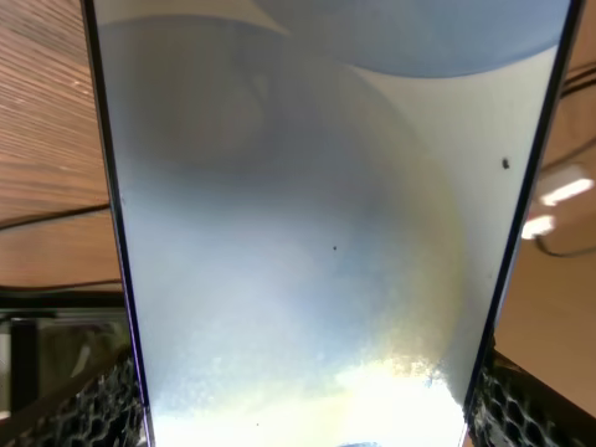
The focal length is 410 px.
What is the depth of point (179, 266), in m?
0.080
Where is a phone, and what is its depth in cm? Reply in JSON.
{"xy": [325, 124], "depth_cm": 7.0}
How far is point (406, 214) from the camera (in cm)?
7.6
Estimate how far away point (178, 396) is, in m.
0.092
